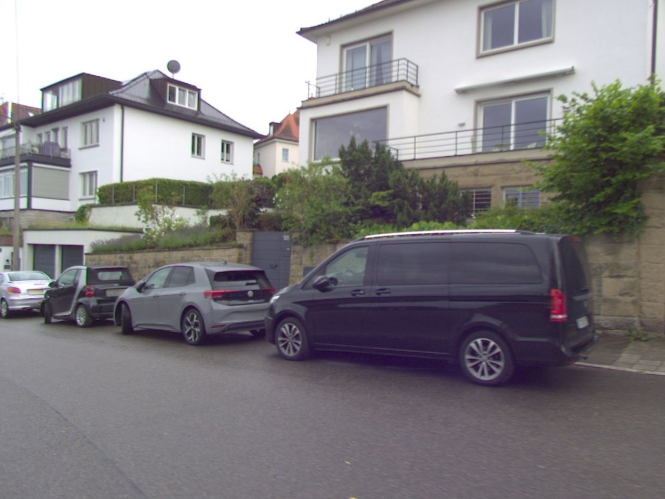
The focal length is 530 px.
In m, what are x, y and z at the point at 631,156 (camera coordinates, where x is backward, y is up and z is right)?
(-8.87, 1.56, 5.14)

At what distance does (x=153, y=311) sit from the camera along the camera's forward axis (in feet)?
36.3

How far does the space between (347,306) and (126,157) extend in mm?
29598

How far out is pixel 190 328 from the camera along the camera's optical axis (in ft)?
33.4

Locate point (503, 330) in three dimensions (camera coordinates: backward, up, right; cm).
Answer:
(-629, -95, 207)

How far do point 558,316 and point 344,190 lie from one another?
30.3ft

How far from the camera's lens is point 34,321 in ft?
50.3

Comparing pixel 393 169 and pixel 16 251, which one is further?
pixel 16 251

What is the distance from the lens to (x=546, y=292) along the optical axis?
5.92 m

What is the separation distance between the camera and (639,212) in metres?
9.13

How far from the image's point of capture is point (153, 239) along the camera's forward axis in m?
20.8

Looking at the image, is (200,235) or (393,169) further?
(200,235)

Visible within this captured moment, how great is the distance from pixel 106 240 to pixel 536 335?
21.0 meters

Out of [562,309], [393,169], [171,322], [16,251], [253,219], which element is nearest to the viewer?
[562,309]

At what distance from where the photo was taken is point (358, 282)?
7.56 m

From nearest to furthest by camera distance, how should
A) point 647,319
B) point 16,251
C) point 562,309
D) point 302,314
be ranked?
point 562,309 → point 302,314 → point 647,319 → point 16,251

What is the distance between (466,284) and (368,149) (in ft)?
32.1

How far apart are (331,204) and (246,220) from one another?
6588mm

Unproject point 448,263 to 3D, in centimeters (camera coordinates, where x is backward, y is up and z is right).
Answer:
(-664, -18, 147)

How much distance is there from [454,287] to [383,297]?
1033 millimetres

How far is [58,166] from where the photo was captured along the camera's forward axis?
3583 cm

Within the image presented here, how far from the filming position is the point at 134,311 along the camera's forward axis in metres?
11.5

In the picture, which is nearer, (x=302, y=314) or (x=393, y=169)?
(x=302, y=314)
